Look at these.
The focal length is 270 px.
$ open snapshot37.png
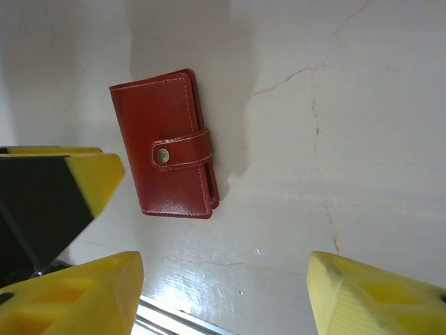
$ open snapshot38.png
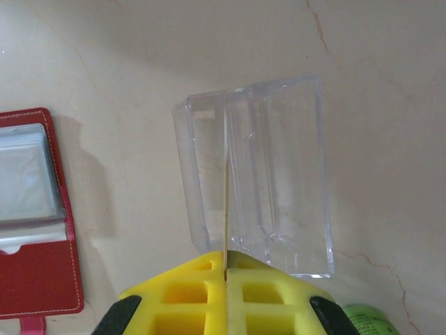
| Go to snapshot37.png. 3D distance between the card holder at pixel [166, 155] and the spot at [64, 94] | 15.5 centimetres |
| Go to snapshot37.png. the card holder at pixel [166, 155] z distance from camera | 19.0 centimetres |
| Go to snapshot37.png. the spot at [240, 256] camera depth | 21.9 centimetres |
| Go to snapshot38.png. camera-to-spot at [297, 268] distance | 20.5 centimetres |
